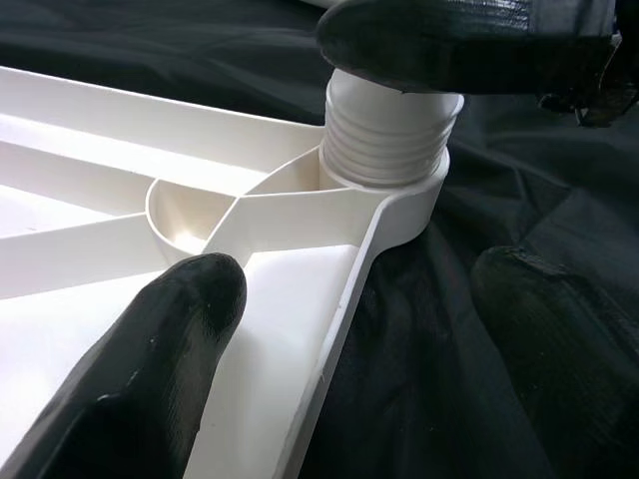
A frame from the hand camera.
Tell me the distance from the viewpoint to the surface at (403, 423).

roughly 131 mm

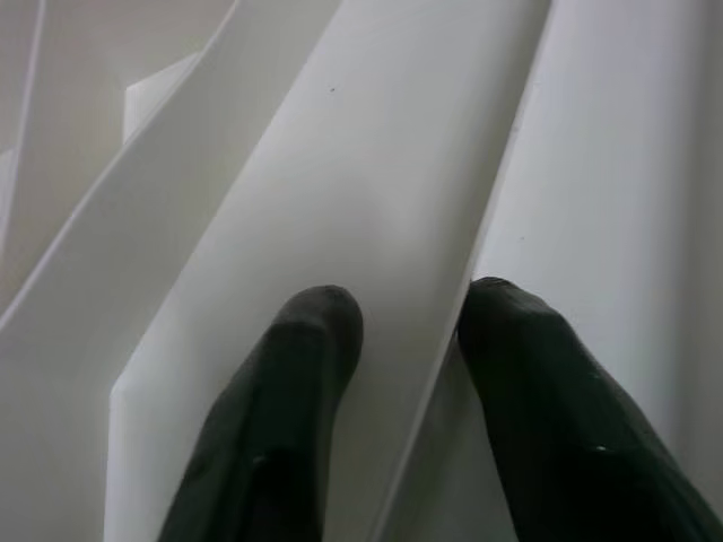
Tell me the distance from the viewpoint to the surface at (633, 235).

roughly 114 mm

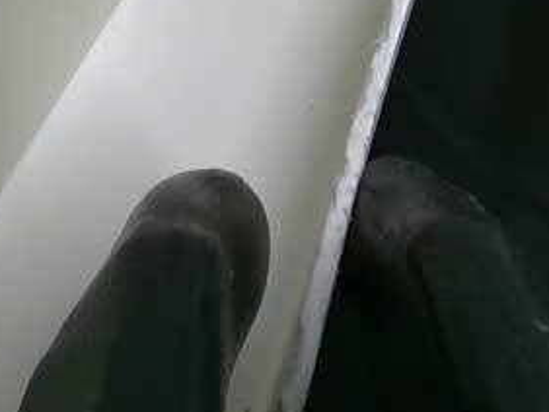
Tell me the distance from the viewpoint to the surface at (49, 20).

roughly 149 mm

